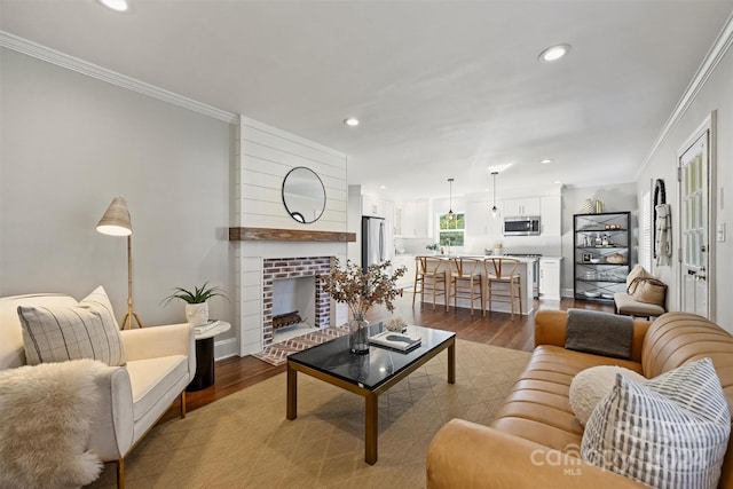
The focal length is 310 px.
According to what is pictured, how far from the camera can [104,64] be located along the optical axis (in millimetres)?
2334

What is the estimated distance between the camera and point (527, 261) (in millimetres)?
5055

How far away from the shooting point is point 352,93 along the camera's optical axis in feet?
8.90

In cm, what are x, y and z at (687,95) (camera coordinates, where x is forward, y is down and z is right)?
(263, -126, 272)

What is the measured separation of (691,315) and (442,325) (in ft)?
9.73

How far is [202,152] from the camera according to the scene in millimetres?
3072

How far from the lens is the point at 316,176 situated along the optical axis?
13.5ft

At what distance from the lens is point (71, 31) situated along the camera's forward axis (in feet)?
6.48

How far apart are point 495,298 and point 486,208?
288 centimetres

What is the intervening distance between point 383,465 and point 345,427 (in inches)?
16.2

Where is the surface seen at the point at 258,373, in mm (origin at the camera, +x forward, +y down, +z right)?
(2861, 1193, -998)

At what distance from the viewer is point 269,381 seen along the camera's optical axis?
2.70 metres

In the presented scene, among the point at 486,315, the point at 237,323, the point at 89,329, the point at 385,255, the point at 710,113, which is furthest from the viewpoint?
the point at 385,255

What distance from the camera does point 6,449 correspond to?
1.24 metres

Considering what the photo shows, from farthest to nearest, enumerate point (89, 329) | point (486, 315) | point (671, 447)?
point (486, 315) > point (89, 329) > point (671, 447)

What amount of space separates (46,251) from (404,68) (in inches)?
113

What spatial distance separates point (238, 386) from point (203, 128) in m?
2.45

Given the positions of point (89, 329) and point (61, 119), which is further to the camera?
point (61, 119)

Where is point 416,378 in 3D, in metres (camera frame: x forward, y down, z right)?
(2.75, 1.19, 0.44)

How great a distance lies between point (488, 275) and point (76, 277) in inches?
203

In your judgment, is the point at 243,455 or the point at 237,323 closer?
the point at 243,455

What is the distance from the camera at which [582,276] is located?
6465mm
